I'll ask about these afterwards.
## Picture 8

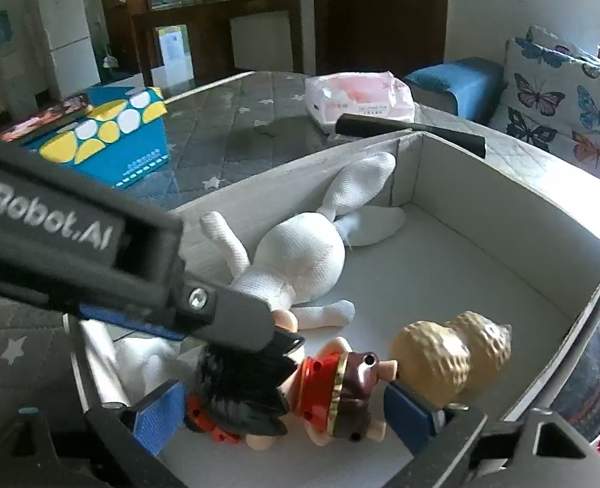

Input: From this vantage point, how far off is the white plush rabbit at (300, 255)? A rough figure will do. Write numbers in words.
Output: nine inches
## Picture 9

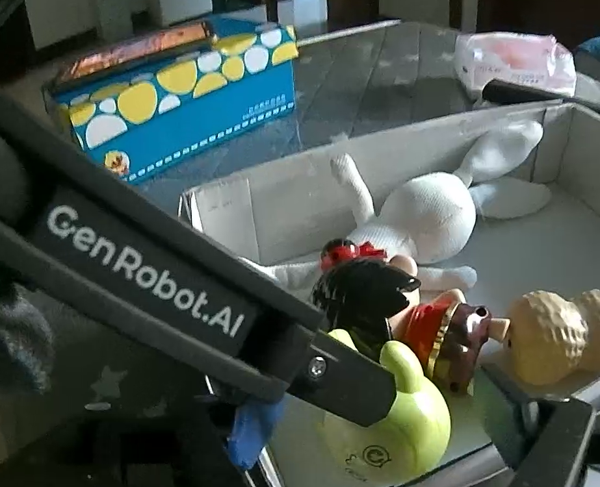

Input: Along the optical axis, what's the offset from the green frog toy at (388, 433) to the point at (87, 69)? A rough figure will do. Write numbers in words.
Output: ten inches
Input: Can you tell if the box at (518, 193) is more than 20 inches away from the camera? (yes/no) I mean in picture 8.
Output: no
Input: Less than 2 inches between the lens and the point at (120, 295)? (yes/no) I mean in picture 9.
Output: no
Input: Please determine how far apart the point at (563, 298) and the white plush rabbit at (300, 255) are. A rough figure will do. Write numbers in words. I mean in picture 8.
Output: seven inches
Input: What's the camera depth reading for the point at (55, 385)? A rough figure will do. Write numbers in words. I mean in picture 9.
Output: ten inches
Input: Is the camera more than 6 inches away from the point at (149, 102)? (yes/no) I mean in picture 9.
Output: yes
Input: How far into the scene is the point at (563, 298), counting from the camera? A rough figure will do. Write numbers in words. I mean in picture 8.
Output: nine inches
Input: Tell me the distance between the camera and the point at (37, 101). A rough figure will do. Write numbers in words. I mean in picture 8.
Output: one hundred thirty-one inches
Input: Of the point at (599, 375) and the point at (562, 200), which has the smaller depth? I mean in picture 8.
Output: the point at (599, 375)
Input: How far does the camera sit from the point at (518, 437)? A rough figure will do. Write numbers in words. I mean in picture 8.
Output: three inches
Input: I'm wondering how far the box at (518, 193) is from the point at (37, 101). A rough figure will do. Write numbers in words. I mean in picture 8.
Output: one hundred eighty-two inches
